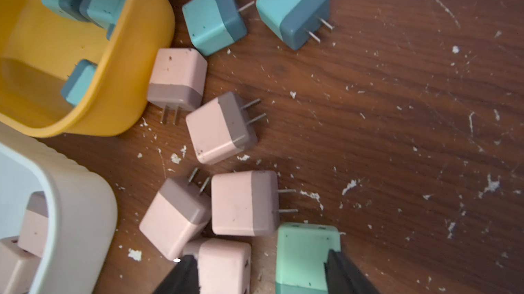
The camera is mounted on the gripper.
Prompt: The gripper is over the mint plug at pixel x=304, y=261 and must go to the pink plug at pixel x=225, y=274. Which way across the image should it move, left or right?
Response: Left

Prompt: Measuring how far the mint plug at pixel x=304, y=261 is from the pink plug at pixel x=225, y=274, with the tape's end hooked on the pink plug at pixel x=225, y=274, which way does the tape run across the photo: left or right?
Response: Right

